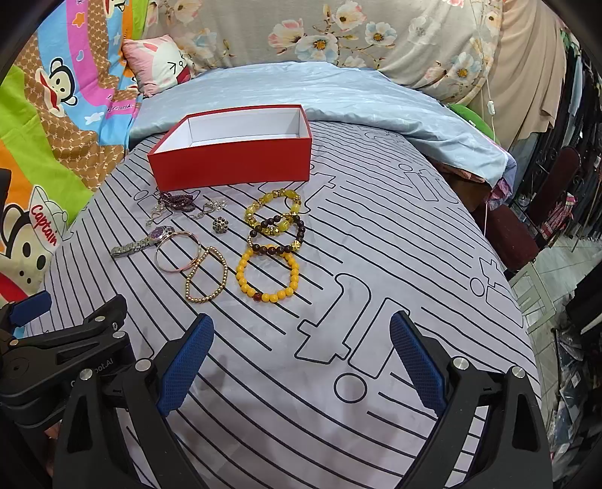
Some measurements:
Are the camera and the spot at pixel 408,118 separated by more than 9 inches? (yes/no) yes
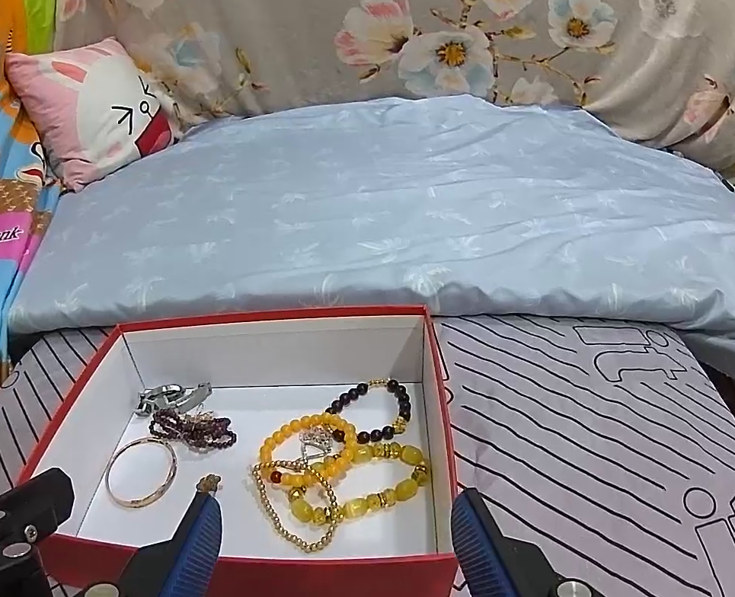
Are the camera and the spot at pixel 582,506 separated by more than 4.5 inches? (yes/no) yes
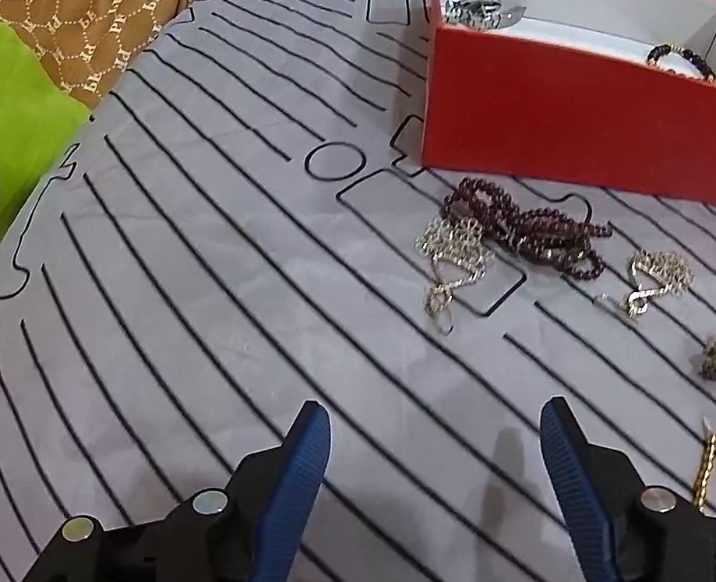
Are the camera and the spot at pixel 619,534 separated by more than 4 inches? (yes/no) no
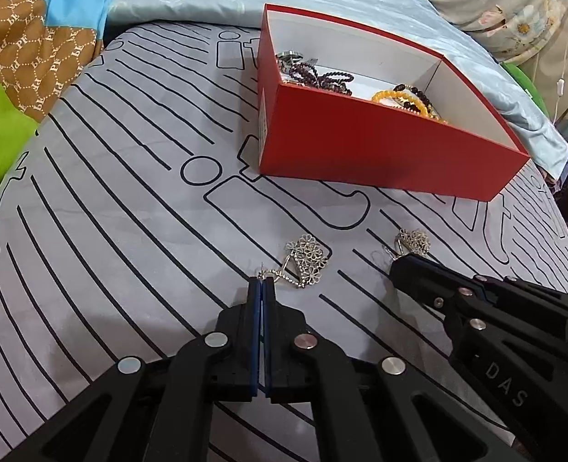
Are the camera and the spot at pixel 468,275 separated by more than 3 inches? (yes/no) yes
